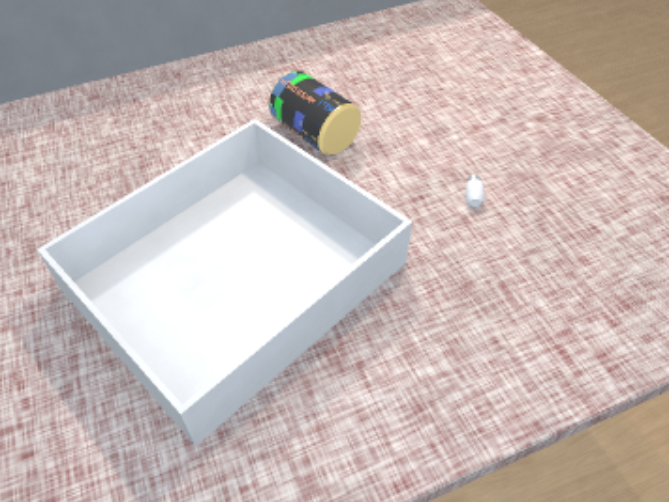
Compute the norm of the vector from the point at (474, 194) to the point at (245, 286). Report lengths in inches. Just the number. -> 11.4
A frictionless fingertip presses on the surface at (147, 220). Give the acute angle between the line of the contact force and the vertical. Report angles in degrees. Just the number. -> 89
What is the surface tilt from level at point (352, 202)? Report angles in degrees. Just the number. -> 89
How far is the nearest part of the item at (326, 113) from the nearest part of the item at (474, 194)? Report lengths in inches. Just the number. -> 6.1
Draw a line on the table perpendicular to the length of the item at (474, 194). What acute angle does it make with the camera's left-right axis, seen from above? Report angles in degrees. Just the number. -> 7
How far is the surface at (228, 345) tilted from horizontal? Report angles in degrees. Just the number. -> 0
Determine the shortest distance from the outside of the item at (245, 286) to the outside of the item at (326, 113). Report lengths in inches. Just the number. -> 1.8
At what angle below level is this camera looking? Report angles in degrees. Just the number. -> 50
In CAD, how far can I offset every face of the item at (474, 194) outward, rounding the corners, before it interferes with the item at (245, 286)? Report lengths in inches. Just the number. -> 4.5
